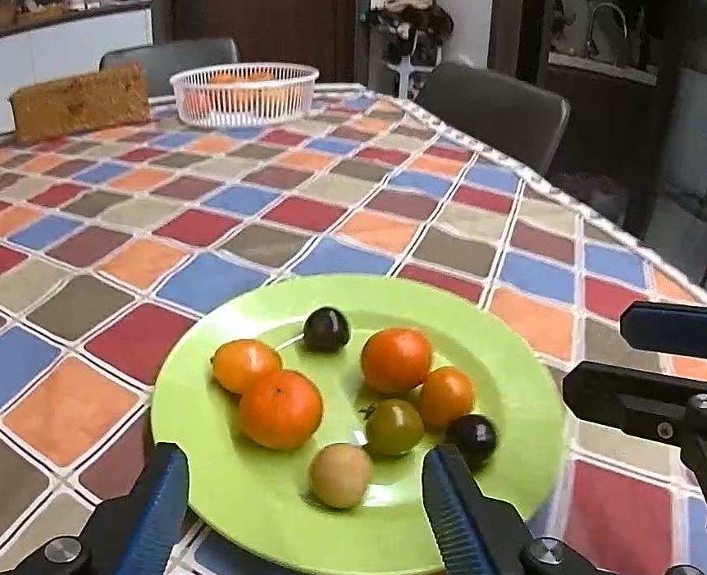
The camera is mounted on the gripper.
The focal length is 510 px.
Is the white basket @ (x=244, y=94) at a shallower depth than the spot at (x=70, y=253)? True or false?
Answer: False
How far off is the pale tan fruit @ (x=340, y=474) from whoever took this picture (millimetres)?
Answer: Around 205 millimetres.
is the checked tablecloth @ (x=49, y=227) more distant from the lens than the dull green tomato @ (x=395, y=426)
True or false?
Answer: True
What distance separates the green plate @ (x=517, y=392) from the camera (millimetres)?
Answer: The camera is 269 millimetres from the green plate @ (x=517, y=392).
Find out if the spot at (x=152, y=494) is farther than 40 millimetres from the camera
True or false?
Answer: True
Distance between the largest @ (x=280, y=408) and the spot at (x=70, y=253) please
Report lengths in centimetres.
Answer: That's roughly 29.8 centimetres.
